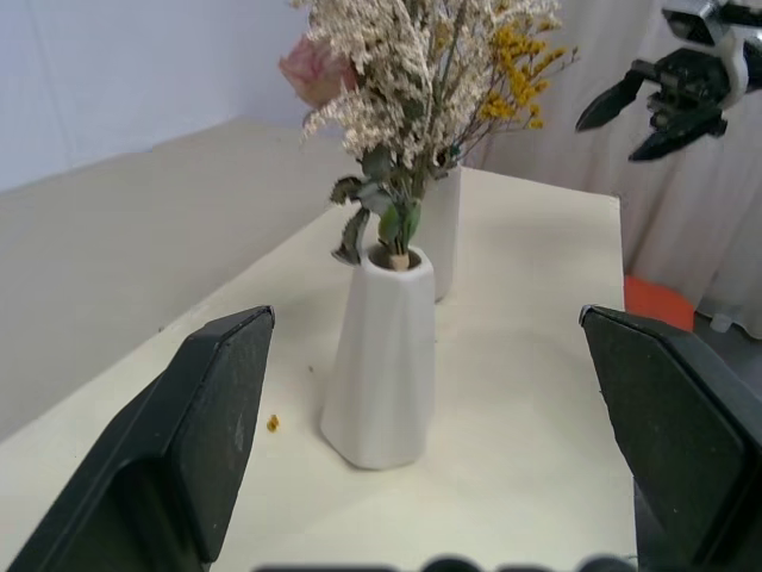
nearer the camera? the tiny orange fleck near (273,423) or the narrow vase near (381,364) the narrow vase
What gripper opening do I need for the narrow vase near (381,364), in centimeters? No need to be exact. 6 centimeters
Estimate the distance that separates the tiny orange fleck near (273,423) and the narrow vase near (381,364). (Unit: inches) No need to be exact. 4 inches
